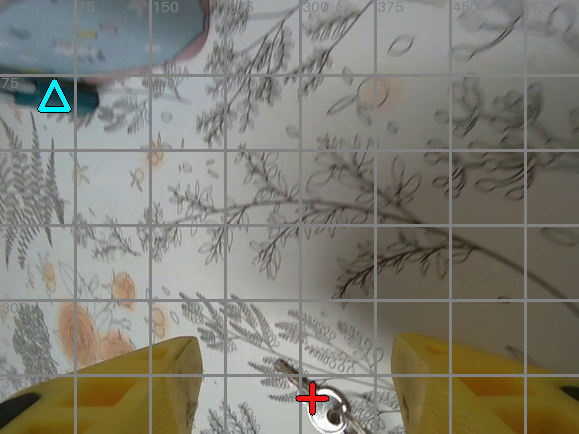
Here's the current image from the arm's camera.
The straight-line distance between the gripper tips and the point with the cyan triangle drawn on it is 15.1 cm.
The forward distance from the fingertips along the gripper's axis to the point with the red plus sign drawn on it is 1.3 cm.
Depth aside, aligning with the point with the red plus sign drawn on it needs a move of 0.6 cm to the right and 3.5 cm down.
